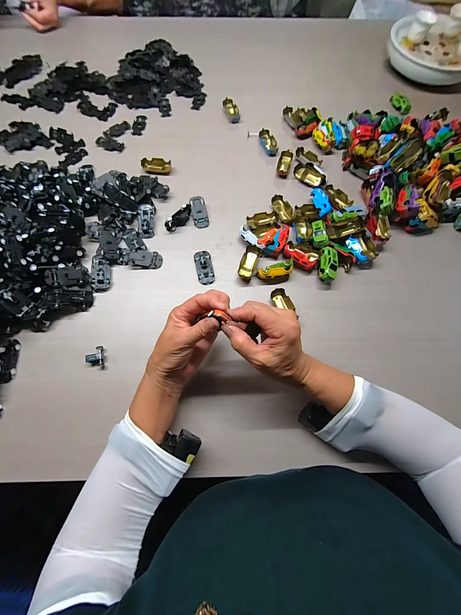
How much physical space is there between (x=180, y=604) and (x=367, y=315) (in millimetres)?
448

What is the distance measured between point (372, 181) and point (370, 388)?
43.2 centimetres

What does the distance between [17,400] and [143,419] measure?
237 mm

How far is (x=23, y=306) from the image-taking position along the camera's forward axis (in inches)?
15.32

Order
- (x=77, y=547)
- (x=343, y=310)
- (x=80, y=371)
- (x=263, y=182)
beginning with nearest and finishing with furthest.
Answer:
(x=77, y=547)
(x=80, y=371)
(x=343, y=310)
(x=263, y=182)

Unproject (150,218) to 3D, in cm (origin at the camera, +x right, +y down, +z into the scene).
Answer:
(-15.8, -17.4, 47.8)

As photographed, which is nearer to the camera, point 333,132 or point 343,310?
point 343,310

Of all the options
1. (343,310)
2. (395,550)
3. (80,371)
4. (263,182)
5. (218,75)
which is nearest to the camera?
(395,550)

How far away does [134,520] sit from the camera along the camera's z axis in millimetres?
286

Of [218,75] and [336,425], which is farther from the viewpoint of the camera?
[218,75]

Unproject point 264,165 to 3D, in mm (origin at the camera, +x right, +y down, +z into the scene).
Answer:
(77, -317, 547)

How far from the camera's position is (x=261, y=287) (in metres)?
0.45

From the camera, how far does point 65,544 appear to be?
0.880 feet

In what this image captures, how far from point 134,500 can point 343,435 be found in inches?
10.59

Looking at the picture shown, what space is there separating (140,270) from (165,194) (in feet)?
0.56

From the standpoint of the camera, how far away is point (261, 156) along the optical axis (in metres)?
0.56

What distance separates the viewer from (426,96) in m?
0.59

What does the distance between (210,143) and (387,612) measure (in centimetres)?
73.0

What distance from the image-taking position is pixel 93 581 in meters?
0.23

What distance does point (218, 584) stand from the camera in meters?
0.17

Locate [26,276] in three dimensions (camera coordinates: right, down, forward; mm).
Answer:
(-339, -52, 404)

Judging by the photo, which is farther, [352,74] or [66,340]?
[352,74]

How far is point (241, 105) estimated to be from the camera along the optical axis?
0.61m
